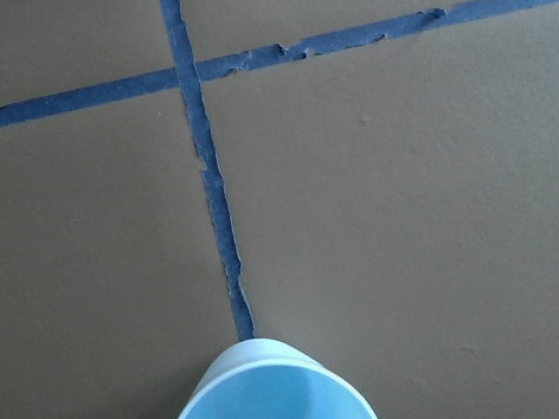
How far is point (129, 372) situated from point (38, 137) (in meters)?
0.122

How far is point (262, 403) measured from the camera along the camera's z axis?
263mm

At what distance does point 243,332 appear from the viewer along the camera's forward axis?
0.266m

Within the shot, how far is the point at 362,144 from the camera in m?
0.274

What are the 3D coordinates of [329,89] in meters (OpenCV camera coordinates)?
(0.025, -0.059, 0.273)

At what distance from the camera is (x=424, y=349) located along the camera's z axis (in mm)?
276

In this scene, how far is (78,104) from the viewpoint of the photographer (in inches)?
10.22

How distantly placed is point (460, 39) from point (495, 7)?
24 millimetres

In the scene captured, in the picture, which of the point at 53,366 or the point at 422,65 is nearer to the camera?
the point at 53,366

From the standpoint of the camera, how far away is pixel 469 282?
279 millimetres

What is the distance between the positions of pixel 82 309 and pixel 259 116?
0.418 ft

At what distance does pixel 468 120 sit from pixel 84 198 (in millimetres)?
193

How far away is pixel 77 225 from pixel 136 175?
0.122ft

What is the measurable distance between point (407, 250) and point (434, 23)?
0.113m

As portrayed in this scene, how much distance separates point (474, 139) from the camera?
0.280m

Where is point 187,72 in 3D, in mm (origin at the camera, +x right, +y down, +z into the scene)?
(-45, -66, 265)

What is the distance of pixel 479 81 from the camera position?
0.281 metres

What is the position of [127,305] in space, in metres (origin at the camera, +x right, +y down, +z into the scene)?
(-0.074, 0.047, 0.261)

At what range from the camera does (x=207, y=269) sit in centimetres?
26.5
